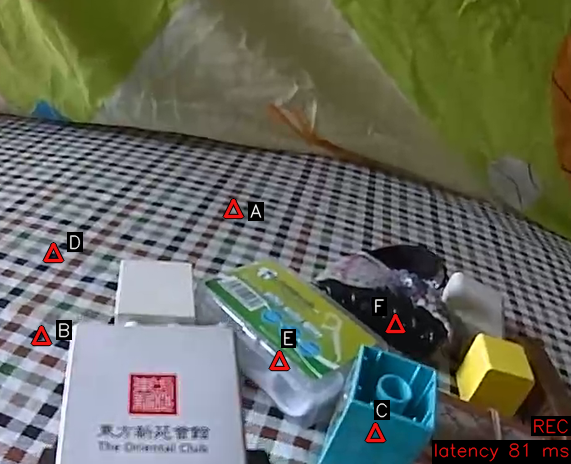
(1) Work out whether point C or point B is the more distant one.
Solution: Point B
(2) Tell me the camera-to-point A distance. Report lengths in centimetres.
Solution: Approximately 35 cm
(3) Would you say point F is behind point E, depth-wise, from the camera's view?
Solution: Yes
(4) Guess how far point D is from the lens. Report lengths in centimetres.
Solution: Approximately 26 cm
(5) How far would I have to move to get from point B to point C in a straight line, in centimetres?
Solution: Approximately 15 cm
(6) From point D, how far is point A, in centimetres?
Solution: Approximately 13 cm
